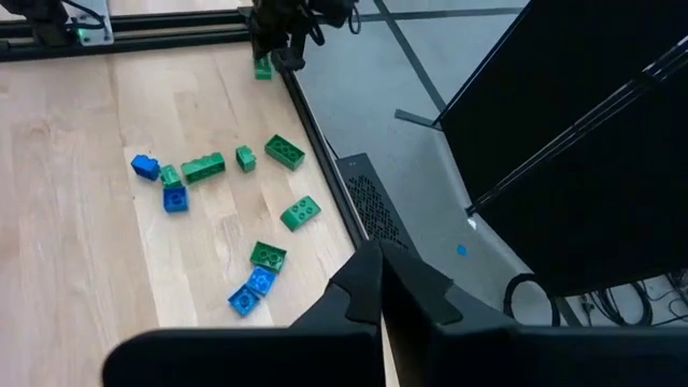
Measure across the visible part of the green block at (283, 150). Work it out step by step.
Real size ≈ 6.7 cm
Edges: (269, 141), (300, 162)
Apparent size = √((300 − 269)² + (162 − 141)²) = 37 px
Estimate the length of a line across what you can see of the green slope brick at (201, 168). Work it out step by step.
Real size ≈ 6.4 cm
Edges: (183, 175), (223, 160)
Apparent size = √((223 − 183)² + (175 − 160)²) = 43 px
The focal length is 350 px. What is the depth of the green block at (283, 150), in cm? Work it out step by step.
Depth = focal length × real size / apparent size = 350 × 6.7 / 37 = 63.4 cm
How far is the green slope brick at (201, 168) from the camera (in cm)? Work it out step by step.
Depth = focal length × real size / apparent size = 350 × 6.4 / 43 = 52.1 cm
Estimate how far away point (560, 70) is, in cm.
118.4
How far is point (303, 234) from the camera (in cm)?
56.6
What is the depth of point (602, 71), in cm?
104.4
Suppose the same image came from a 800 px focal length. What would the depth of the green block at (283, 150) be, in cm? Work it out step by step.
Depth = focal length × real size / apparent size = 800 × 6.7 / 37 = 144.9 cm
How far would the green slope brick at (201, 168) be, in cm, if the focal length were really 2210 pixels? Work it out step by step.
Depth = focal length × real size / apparent size = 2210 × 6.4 / 43 = 328.9 cm
